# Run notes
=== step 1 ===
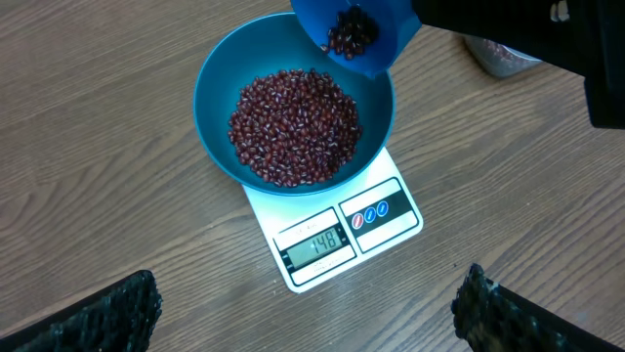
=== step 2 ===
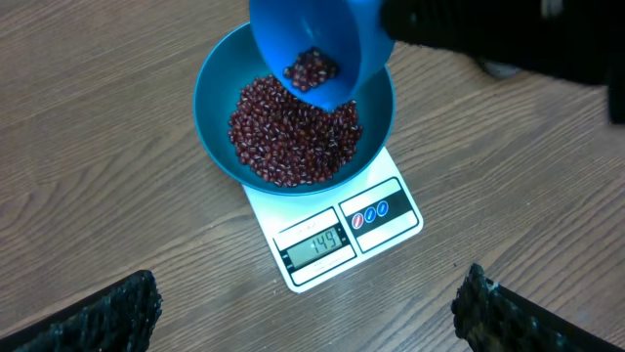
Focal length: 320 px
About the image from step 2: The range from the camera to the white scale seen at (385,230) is 32.3 centimeters.
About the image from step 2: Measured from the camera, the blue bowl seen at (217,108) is 29.6 centimeters away.
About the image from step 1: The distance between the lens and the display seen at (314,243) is 31.8 centimeters.
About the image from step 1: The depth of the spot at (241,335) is 31.0 centimeters.
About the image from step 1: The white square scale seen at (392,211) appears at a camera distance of 32.7 centimeters.
